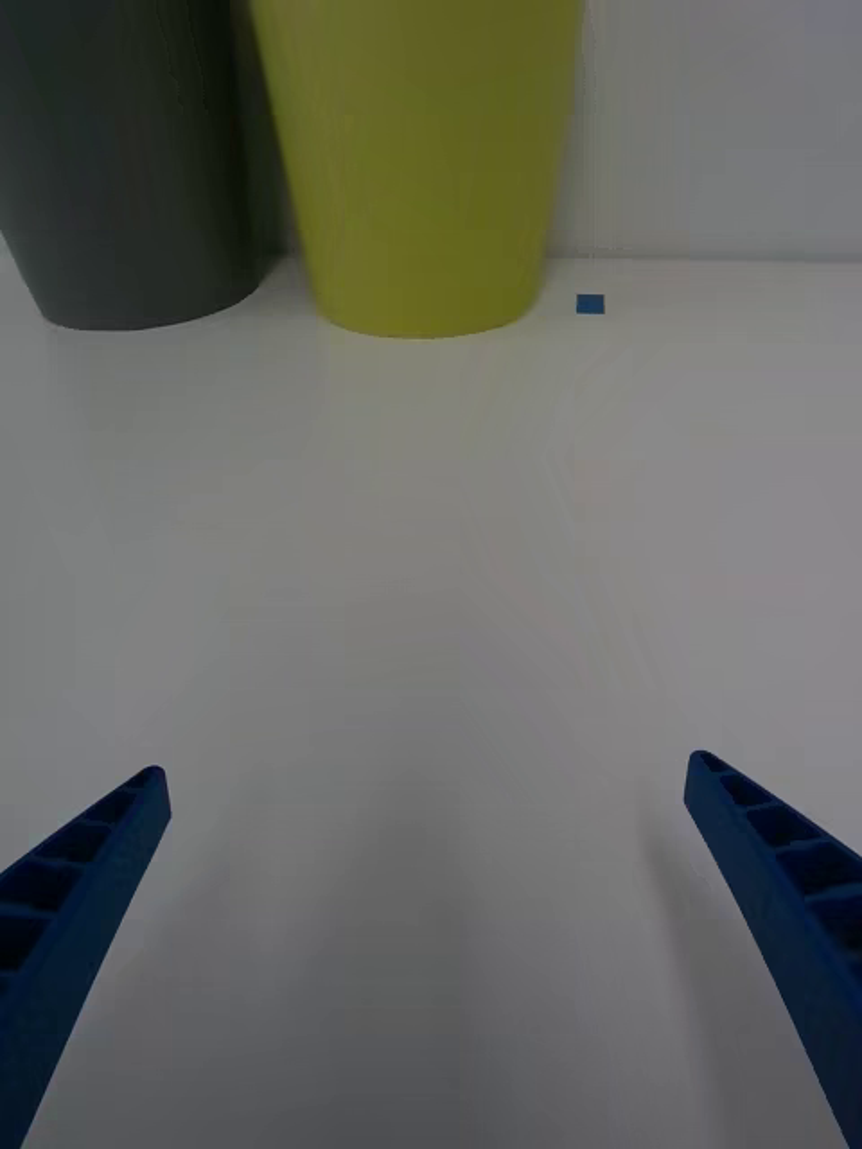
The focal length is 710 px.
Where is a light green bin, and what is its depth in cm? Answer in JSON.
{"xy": [422, 162], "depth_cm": 37.2}
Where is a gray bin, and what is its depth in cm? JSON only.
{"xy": [124, 162], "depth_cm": 40.3}
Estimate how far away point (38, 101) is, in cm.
37.2
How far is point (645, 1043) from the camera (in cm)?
14.5
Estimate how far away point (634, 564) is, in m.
0.27
